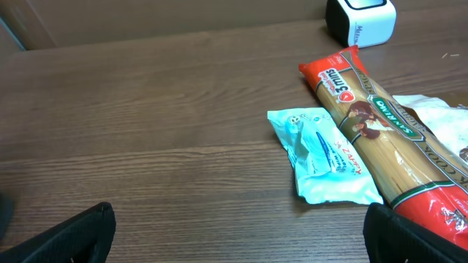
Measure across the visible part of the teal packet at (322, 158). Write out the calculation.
Real size: about 6.7 cm
Endpoints: (295, 171), (351, 145)
Size in pixels = sqrt((351 - 295)^2 + (171 - 145)^2) = 62 px
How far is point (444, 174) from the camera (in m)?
0.21
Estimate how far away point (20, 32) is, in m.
0.63
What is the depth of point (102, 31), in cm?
62.2
